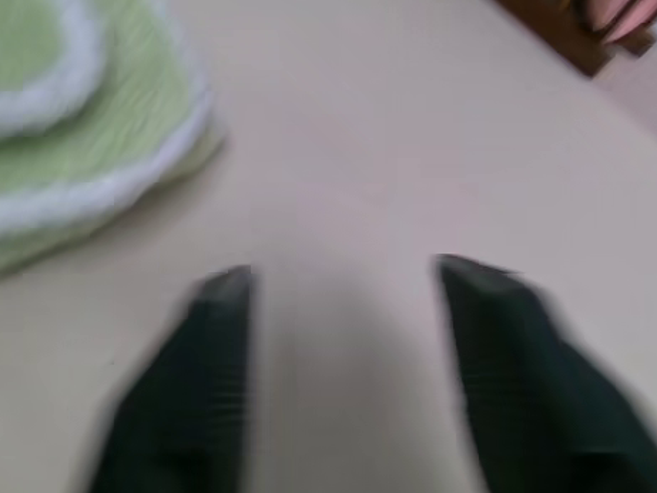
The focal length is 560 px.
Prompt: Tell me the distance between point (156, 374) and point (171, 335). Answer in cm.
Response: 0.6

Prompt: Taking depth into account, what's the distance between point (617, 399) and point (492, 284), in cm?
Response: 2.3

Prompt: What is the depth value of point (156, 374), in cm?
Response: 7.0

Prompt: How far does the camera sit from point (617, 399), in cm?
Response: 7.1

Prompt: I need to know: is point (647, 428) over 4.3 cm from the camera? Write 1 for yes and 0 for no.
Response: 1

